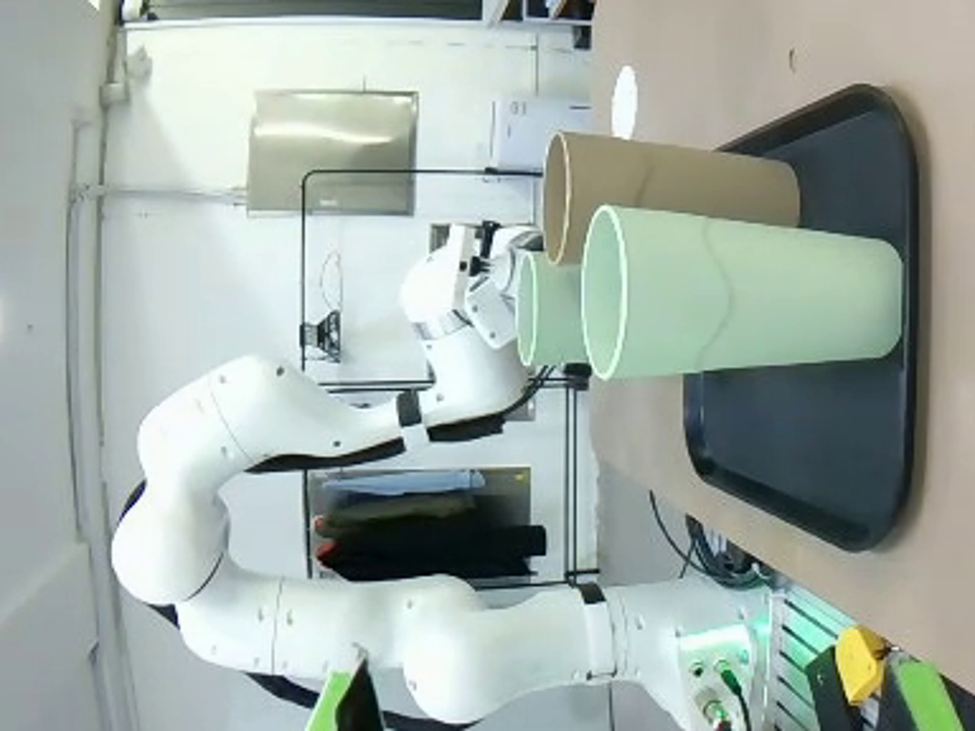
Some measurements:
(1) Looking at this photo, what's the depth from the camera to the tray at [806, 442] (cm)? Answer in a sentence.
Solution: The tray at [806, 442] lies at roughly 59 centimeters from the camera.
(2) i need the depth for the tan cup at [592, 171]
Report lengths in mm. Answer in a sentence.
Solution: From the lens, the tan cup at [592, 171] is about 539 millimeters away.
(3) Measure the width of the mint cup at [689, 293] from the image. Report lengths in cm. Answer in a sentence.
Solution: For the mint cup at [689, 293], the width is 7 centimeters.
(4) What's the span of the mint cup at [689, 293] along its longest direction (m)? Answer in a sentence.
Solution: In the real world, the longest dimension of the mint cup at [689, 293] is about 0.17 meters.
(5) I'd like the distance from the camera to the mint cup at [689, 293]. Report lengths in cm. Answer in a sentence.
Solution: The z-distance from the camera to the mint cup at [689, 293] is 42 centimeters.
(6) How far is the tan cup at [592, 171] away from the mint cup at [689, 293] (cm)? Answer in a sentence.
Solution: The distance separating the tan cup at [592, 171] and the mint cup at [689, 293] is roughly 15 centimeters.
